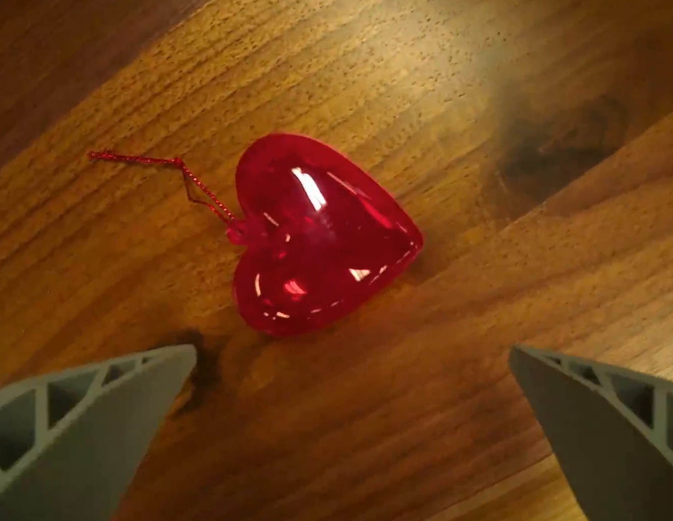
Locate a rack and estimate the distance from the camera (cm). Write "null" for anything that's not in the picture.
null
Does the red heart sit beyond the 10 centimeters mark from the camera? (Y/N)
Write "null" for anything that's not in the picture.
Y.
